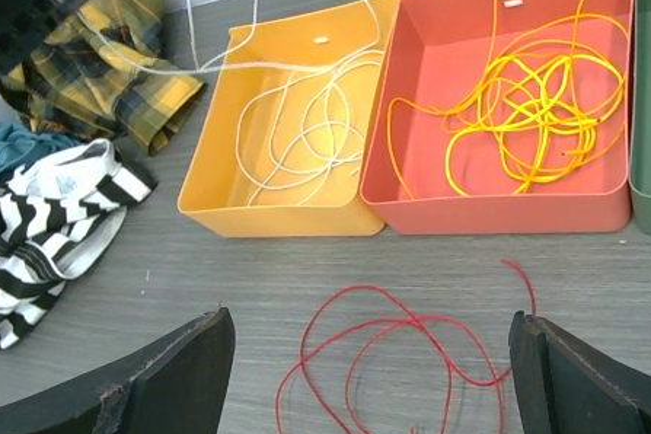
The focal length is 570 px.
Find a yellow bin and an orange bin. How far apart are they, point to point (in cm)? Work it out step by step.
Yellow bin: pixel (274, 172), depth ≈ 54.5 cm
Orange bin: pixel (440, 44), depth ≈ 51.7 cm
Gap across the image ≈ 19.2 cm
Depth gap = 54.5 − 51.7 = 2.8 cm
Distance = √(gap across the image² + depth gap²) = √(19.2² + 2.8²) = 19.4 cm
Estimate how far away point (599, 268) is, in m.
0.385
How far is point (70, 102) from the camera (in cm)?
63.2
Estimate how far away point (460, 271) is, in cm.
42.7
